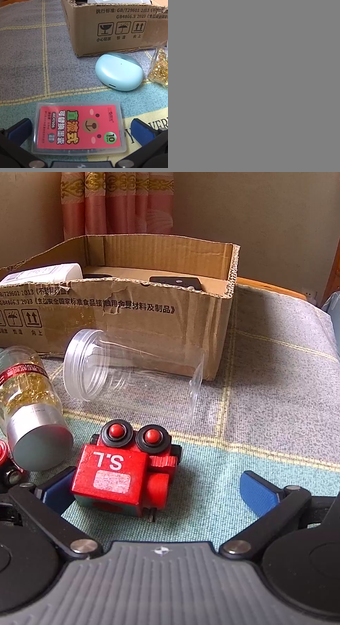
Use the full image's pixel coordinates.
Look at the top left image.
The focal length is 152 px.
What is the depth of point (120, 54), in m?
0.184
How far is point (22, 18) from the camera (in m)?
0.270
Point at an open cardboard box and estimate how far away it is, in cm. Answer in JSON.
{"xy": [133, 32], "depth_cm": 18.7}
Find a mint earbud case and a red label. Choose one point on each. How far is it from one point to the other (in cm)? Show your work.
Mint earbud case: pixel (118, 71), depth ≈ 16.5 cm
Red label: pixel (79, 130), depth ≈ 13.7 cm
Offset across the image ≈ 7.2 cm
Depth offset = 16.5 − 13.7 = 2.8 cm
Total distance = √(offset across the image² + depth offset²) = √(7.2² + 2.8²) = 7.7 cm
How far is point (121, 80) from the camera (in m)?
0.162
